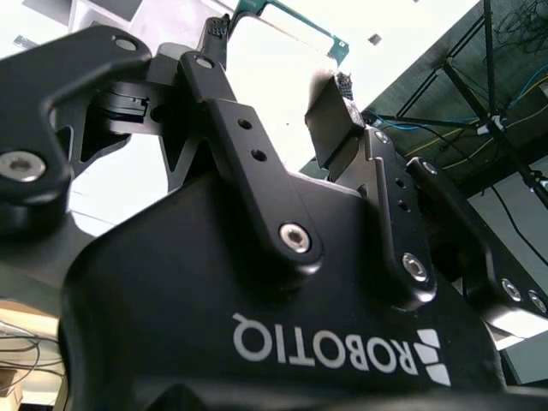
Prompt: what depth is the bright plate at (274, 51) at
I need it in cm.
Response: Approximately 14.2 cm.

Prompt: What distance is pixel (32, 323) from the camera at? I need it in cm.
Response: Approximately 93.3 cm.

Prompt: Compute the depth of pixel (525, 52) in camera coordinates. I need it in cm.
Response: Approximately 114.7 cm.

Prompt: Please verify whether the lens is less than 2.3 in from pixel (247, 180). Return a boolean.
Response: False

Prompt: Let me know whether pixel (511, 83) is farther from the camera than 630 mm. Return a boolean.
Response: True

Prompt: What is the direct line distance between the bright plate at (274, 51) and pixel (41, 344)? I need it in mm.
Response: Approximately 1275 mm.

